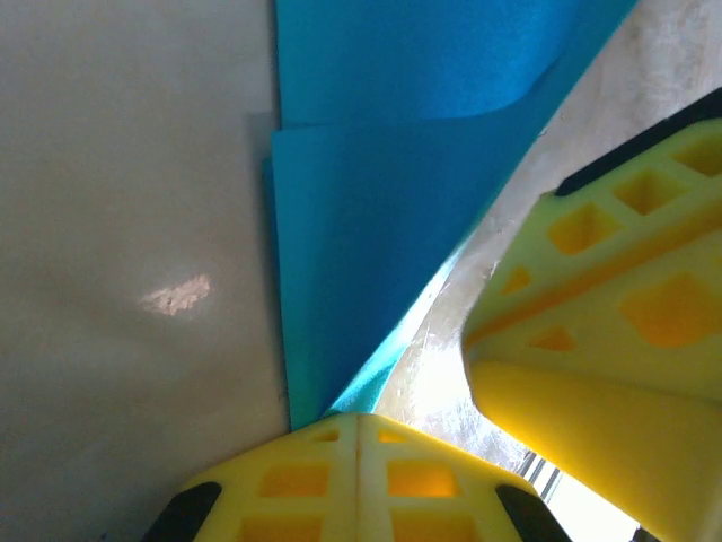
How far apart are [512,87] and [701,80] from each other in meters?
0.32

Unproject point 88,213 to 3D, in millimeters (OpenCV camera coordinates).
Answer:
(-31, -7, 51)

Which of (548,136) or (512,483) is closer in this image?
(512,483)

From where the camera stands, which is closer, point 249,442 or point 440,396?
point 249,442

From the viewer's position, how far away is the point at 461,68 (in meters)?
0.09

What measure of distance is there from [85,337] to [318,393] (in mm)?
42

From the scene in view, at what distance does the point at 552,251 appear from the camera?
0.08m

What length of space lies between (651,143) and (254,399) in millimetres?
86

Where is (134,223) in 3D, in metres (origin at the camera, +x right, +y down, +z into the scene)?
(-0.027, -0.006, 0.055)

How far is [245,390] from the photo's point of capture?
0.07 metres

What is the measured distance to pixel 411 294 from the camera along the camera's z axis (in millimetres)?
94

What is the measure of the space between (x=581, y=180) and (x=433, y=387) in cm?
6.5

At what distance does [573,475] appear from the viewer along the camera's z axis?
7.0 centimetres

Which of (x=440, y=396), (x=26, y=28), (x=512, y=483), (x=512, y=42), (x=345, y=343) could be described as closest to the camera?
(x=26, y=28)

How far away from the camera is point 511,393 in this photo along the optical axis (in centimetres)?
6.8

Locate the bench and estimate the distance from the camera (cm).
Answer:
(125, 226), 5.5 cm

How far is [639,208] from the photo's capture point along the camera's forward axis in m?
0.08

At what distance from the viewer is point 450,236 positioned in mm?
99

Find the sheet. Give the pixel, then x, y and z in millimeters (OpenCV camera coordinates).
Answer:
[372, 226], at (4, -9, 82)
